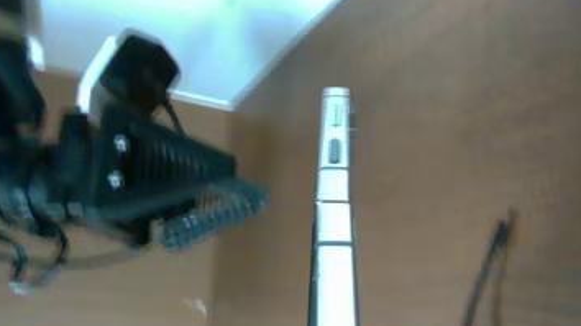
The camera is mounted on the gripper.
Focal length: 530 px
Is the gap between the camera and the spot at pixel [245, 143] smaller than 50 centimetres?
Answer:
nope
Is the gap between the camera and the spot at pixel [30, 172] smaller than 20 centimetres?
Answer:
nope
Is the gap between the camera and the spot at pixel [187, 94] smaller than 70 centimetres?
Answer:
nope
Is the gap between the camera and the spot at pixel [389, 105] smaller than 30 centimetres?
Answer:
nope
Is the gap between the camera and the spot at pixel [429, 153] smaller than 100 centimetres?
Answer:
yep
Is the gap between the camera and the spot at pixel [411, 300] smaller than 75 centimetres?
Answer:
yep
